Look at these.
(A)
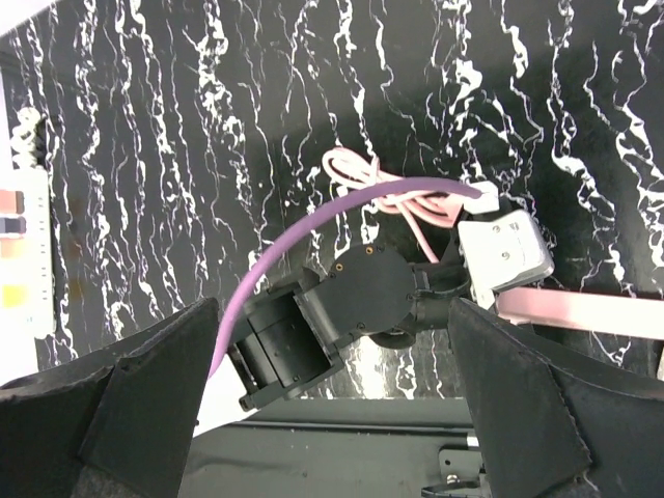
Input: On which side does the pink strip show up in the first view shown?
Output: Right
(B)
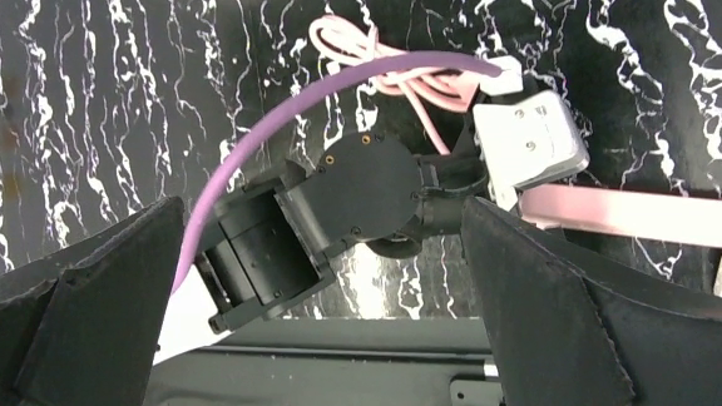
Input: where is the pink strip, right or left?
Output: Right
